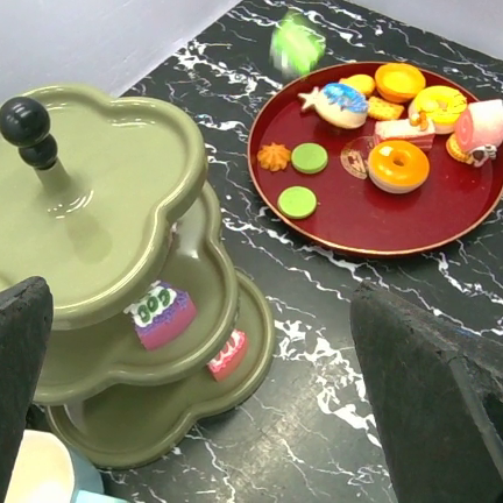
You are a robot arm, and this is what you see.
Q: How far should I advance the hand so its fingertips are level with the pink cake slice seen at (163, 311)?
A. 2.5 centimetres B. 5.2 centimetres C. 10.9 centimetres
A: C
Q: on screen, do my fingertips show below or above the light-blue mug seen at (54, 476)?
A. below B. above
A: B
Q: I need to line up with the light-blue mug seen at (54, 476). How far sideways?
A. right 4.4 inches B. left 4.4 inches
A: B
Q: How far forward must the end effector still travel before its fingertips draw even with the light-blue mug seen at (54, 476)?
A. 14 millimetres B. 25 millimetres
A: A
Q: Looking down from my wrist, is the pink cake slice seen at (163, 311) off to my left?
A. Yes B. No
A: A
